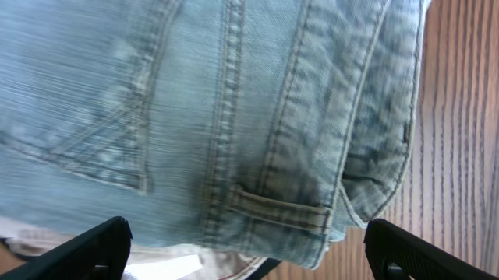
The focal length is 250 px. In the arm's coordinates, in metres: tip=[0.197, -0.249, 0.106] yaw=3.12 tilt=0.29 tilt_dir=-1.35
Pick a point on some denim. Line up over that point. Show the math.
Denim: at (207, 117)
Spot straight below the gripper: (257, 163)
Offset right in the picture ≈ -0.027 m
Offset up in the picture ≈ 0.040 m
Picture right, in the arm's axes = (cos(yaw), sin(yaw)) = (cos(3.12), sin(3.12)) = (-1.000, 0.022)
Picture up, in the arm's axes = (-sin(yaw), cos(yaw)) = (-0.022, -1.000)
Move = offset right × picture right + offset up × picture up = -0.027 × (-1.000, 0.022) + 0.040 × (-0.022, -1.000) = (0.026, -0.041) m
New position = tip + move = (0.197, -0.249) + (0.026, -0.041) = (0.223, -0.290) m
Length of the move = √(0.026² + (-0.041)²) = 0.049 m
Already lined up (within 0.02 m)? 0.049 ≥ 0.02, so no
